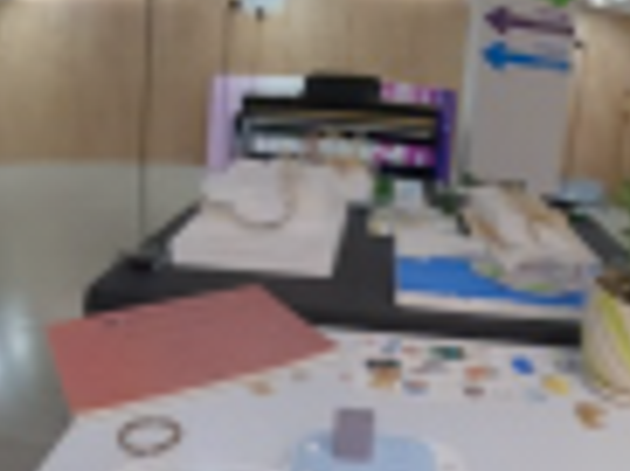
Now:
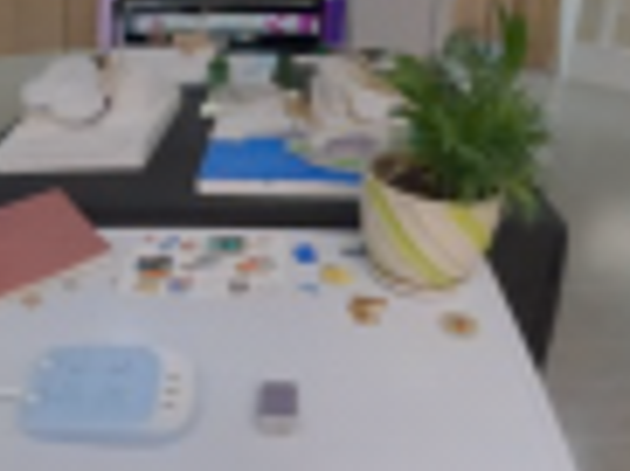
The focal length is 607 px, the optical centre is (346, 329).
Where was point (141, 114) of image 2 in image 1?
[323, 224]
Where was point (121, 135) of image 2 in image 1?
[306, 241]
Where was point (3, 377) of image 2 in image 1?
[249, 458]
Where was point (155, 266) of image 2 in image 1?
[385, 367]
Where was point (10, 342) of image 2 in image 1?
[247, 425]
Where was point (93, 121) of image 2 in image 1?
[275, 225]
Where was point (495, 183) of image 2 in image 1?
out of view
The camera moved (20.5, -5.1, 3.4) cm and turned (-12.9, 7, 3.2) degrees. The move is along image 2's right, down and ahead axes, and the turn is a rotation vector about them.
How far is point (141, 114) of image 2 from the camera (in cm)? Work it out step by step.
Match in image 1: (323, 224)
Lens distortion: too large to triangulate
Depth by eye ≈ 119.1 cm
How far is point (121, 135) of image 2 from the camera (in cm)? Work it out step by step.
Match in image 1: (306, 241)
Lens distortion: too large to triangulate
Depth by eye ≈ 111.4 cm
